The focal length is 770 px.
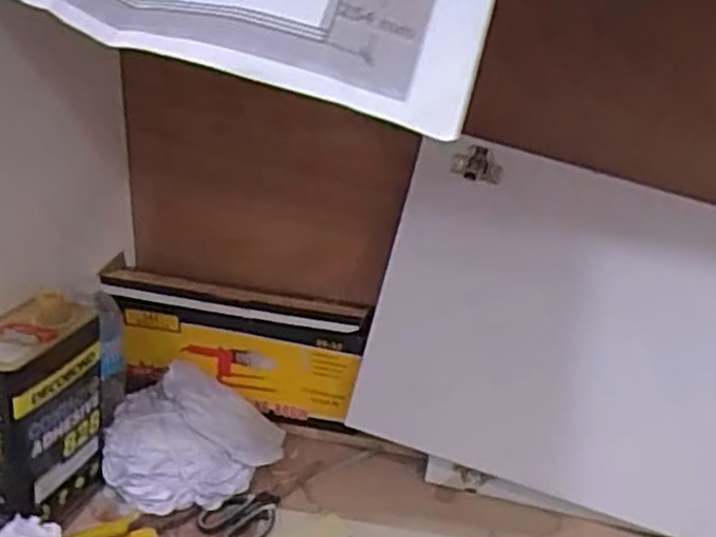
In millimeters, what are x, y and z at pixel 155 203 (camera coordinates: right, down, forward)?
(-311, -99, 1196)

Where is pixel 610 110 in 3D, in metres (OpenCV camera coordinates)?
(0.291, -0.183, 0.878)

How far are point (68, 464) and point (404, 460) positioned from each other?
440 mm

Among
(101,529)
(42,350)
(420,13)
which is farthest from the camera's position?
(101,529)

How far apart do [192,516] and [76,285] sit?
33.0 cm

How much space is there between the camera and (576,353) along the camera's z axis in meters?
1.004

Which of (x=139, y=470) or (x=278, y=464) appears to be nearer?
(x=139, y=470)

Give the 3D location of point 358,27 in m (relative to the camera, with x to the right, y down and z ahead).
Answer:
(0.000, -0.123, 0.397)

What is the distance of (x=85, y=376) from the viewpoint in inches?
36.41

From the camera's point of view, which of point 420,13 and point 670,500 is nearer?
point 420,13

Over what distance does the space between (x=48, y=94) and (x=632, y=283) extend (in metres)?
0.746

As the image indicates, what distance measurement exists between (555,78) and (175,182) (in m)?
0.581

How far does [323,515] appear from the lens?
987 mm

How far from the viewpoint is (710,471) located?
958 mm

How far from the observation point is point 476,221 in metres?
0.965

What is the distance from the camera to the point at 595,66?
0.819m

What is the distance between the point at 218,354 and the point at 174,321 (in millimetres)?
78

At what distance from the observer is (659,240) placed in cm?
93.8

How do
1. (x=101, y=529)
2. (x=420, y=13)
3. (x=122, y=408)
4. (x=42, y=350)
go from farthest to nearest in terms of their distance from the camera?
(x=122, y=408) → (x=101, y=529) → (x=42, y=350) → (x=420, y=13)

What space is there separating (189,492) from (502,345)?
447 millimetres

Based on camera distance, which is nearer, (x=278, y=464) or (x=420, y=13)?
(x=420, y=13)

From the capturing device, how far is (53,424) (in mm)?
872

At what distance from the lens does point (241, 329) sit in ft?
3.503
